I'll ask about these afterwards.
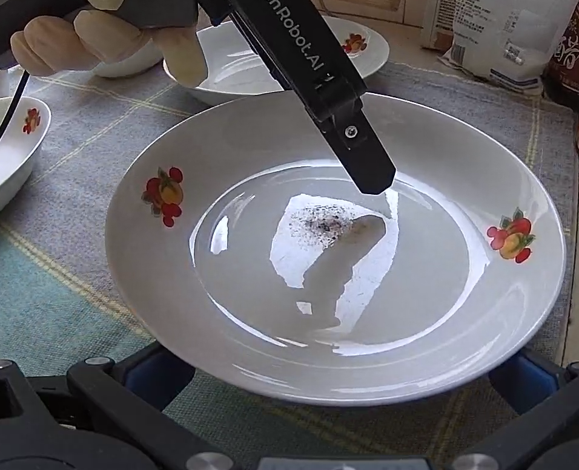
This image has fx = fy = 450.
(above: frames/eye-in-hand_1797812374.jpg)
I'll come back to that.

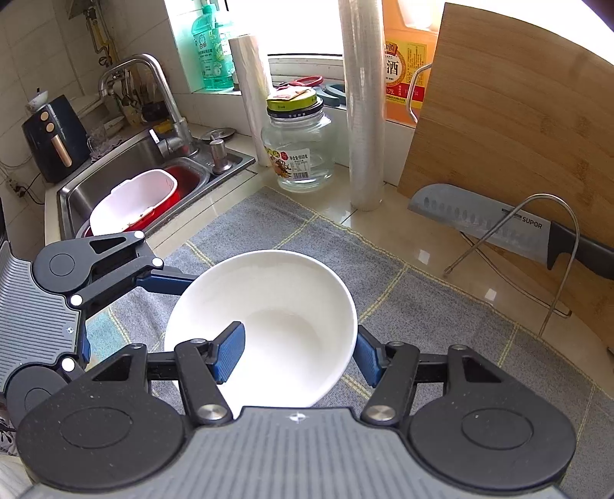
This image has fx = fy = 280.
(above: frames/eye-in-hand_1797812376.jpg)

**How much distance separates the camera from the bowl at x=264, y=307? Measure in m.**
0.17 m

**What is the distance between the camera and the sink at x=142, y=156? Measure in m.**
0.82 m

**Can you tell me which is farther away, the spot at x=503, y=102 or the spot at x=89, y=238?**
The spot at x=503, y=102

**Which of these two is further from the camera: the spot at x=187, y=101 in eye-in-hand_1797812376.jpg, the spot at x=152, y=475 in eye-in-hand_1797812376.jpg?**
The spot at x=187, y=101 in eye-in-hand_1797812376.jpg

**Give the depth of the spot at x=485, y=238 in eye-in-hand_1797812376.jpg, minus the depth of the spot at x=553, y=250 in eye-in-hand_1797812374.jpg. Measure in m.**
0.12 m

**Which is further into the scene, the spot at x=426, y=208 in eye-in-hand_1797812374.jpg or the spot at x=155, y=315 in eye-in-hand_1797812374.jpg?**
The spot at x=426, y=208 in eye-in-hand_1797812374.jpg

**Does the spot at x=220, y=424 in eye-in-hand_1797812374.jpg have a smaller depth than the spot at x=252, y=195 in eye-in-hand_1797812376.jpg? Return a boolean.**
True

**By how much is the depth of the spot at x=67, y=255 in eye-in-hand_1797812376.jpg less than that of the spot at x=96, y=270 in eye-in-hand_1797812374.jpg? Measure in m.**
0.08 m

